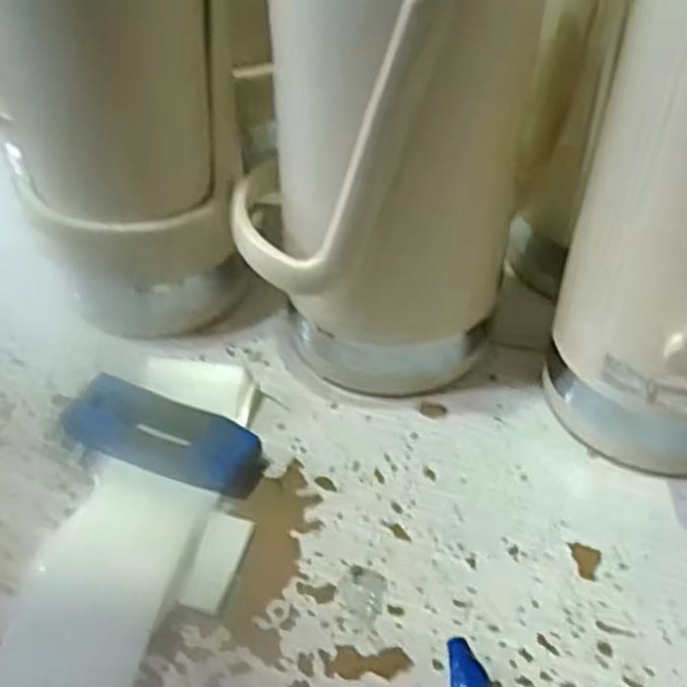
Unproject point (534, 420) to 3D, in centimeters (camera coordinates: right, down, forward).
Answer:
(13.2, 5.6, 55.3)

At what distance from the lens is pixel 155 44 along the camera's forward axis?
0.493m

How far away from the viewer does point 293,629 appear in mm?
435

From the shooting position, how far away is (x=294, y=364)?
604 millimetres

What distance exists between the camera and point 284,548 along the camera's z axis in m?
0.476

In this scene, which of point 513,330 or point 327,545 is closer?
point 327,545

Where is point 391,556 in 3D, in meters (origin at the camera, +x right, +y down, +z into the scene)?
(0.029, 0.132, 0.471)

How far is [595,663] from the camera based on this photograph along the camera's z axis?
1.386 ft

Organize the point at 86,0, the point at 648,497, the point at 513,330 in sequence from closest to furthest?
the point at 86,0
the point at 648,497
the point at 513,330

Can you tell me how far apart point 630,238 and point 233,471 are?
0.270 meters

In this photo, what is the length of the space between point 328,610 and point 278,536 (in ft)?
0.199

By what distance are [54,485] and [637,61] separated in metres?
0.429

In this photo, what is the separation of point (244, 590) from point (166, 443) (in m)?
0.124

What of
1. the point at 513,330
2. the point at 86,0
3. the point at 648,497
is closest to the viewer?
the point at 86,0

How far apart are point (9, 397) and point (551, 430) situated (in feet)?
1.303

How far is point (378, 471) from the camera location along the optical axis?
1.711 ft

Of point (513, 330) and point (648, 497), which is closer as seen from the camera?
point (648, 497)

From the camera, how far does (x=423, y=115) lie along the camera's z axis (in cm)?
43.4

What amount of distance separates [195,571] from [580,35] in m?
0.411

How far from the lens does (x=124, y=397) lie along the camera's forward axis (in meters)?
0.547

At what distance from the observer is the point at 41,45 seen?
49.0 centimetres

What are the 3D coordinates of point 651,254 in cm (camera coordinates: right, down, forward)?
(16.3, -4.5, 43.2)
